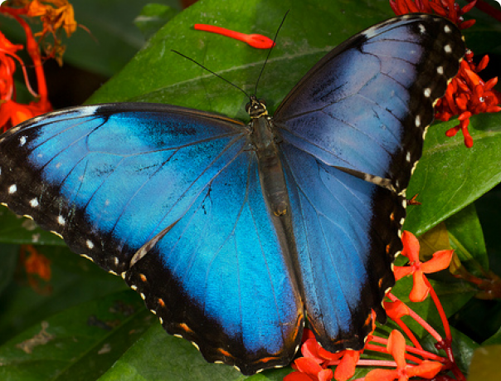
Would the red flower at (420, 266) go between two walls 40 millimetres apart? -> Yes.
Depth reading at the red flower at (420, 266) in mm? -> Roughly 208 millimetres.
